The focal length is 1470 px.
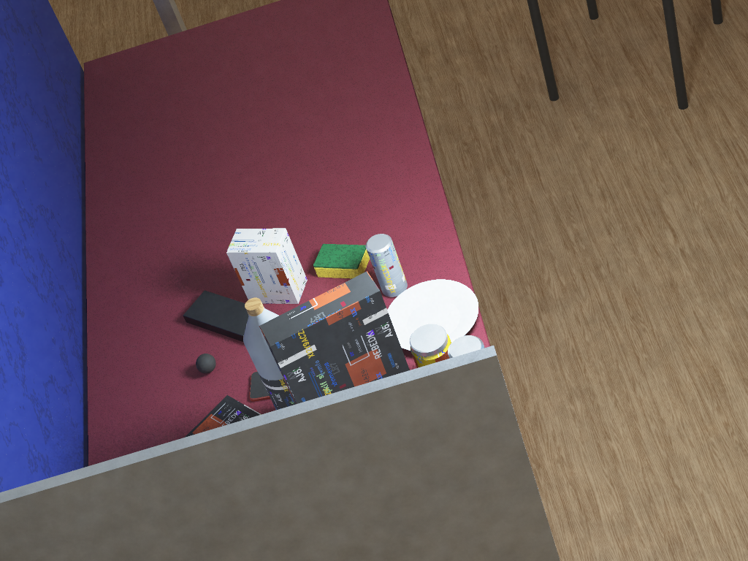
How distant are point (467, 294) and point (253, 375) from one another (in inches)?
17.59

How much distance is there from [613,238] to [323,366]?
1.426m

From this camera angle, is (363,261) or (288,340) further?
(363,261)

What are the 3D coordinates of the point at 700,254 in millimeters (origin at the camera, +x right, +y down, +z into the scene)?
(814, -65, 3673)

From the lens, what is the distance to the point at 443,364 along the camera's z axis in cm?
209.2

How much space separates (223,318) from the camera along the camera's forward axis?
2997 millimetres

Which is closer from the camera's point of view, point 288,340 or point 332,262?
point 288,340

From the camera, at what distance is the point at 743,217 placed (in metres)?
3.723

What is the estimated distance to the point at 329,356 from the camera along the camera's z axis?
8.431 feet

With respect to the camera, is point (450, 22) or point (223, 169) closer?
point (223, 169)

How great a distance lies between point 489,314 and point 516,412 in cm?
33.4

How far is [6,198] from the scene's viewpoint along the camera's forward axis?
288.6cm

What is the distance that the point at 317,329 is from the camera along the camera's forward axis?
2520 millimetres

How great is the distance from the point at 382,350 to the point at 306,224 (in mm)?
627

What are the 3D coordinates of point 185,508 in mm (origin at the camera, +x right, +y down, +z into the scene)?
(-282, 341, 2201)

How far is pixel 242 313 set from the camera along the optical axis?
117.75 inches

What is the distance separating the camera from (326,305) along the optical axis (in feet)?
8.311
